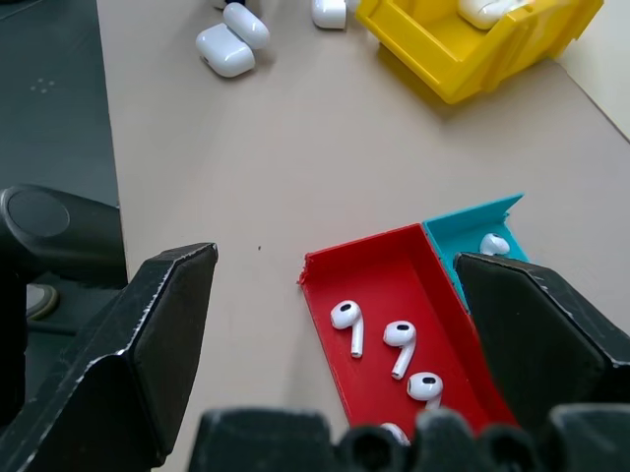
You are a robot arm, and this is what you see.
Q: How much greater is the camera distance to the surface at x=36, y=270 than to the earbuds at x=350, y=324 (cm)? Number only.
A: 17.0
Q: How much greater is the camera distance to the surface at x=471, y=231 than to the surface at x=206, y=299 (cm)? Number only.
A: 15.8
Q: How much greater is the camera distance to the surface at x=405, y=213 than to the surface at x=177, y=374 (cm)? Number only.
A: 18.5
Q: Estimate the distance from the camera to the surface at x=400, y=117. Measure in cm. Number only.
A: 30.1
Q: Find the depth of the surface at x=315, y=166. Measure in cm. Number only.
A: 27.3
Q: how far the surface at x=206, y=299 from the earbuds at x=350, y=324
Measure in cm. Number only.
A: 13.5
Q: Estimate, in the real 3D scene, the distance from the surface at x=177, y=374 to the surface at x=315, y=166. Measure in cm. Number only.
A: 21.7
